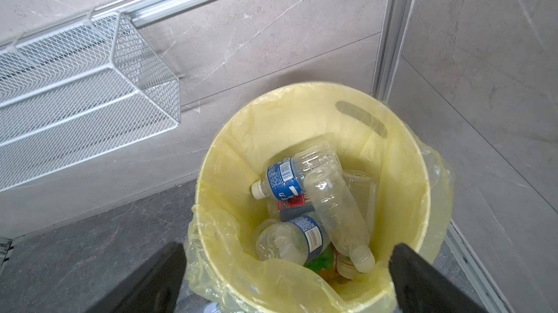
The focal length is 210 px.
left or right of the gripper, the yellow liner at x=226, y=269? Left
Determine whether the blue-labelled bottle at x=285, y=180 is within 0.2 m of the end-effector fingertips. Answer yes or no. No
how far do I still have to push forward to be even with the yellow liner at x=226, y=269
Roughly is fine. Roughly 7 cm
